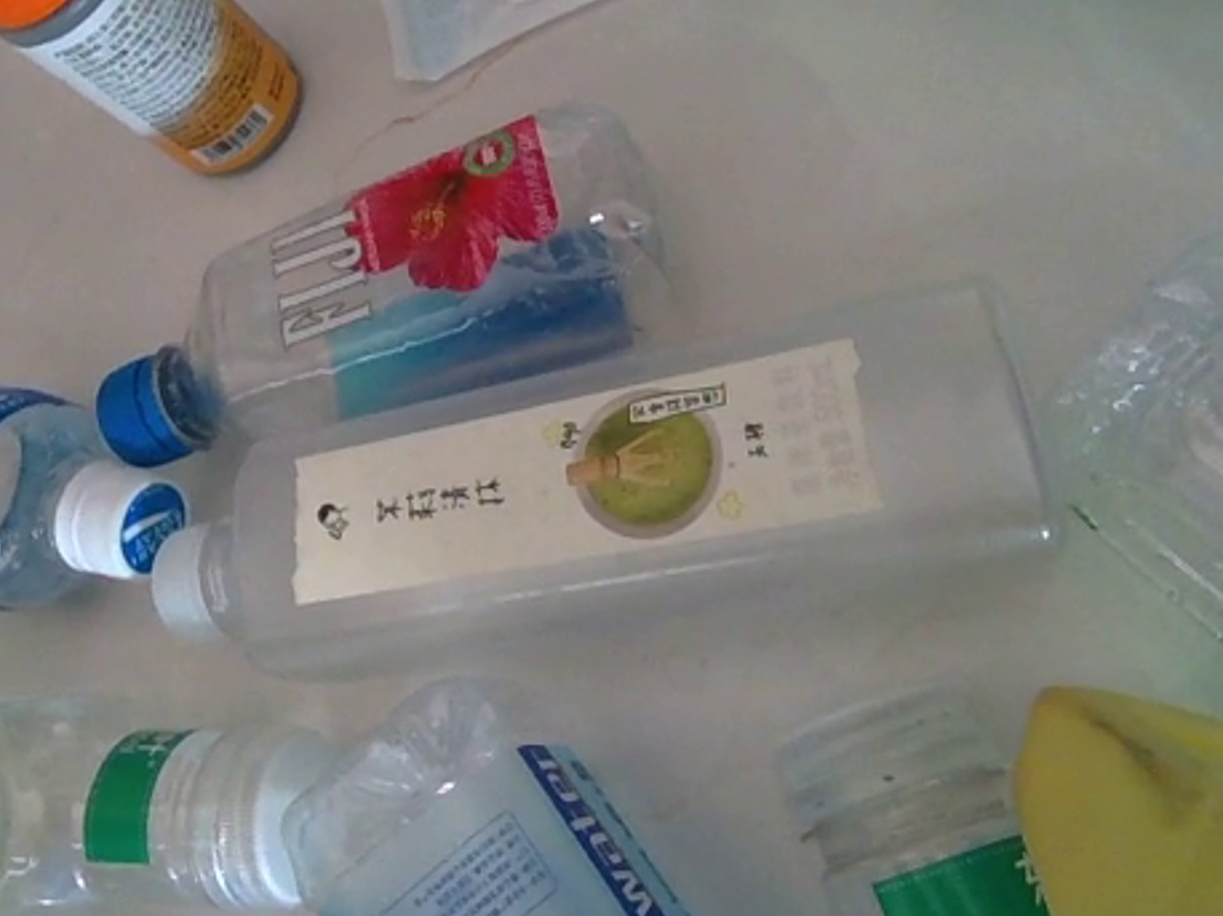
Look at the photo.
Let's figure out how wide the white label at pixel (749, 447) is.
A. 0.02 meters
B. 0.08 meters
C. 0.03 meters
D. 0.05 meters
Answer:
C
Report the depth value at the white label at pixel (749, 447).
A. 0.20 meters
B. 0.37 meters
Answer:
A
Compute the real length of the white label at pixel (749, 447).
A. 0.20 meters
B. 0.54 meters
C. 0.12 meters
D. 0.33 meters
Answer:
C
